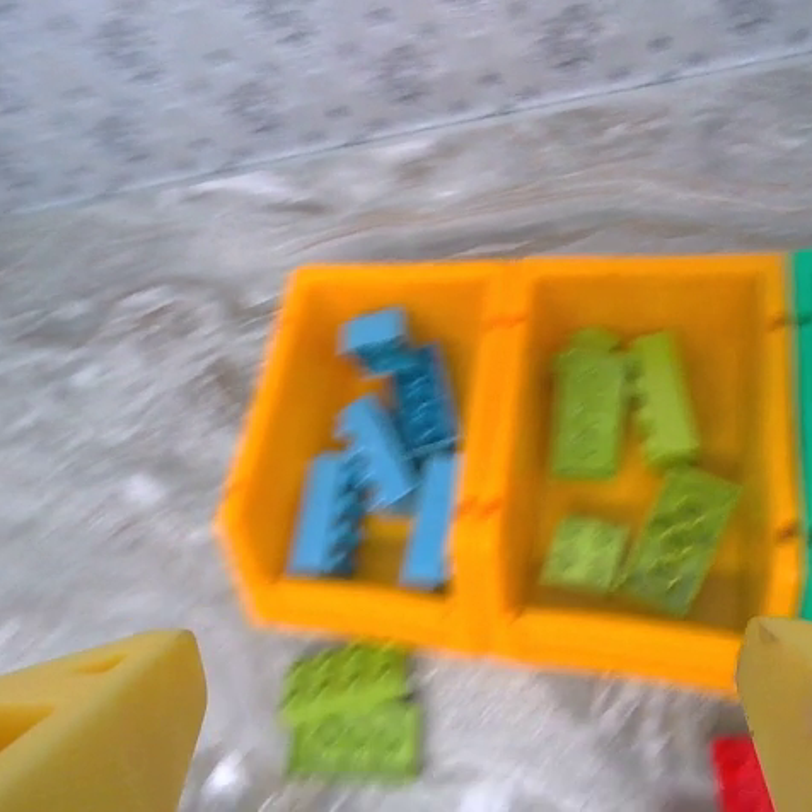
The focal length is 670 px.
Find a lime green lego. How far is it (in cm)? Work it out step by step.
Pixel: (591, 384)
Endpoints: (586, 478), (592, 330)
Size in the image = √((592 - 586)² + (478 - 330)²) = 148 px
True size ≈ 7.5 cm
Distance = focal length × true size / size in the image = 670 × 7.5 / 148 = 34.0 cm
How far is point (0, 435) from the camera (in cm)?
46.9
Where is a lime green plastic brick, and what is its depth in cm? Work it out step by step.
Pixel: (671, 556)
Endpoints: (648, 606), (710, 475)
Size in the image = √((710 - 648)² + (606 - 475)²) = 145 px
True size ≈ 6.6 cm
Distance = focal length × true size / size in the image = 670 × 6.6 / 145 = 30.5 cm
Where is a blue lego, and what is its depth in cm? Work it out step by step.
Pixel: (423, 572)
Endpoints: (423, 589), (435, 455)
Size in the image = √((435 - 423)² + (589 - 455)²) = 135 px
True size ≈ 6.6 cm
Distance = focal length × true size / size in the image = 670 × 6.6 / 135 = 32.8 cm
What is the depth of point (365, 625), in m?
0.310
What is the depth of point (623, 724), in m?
0.298
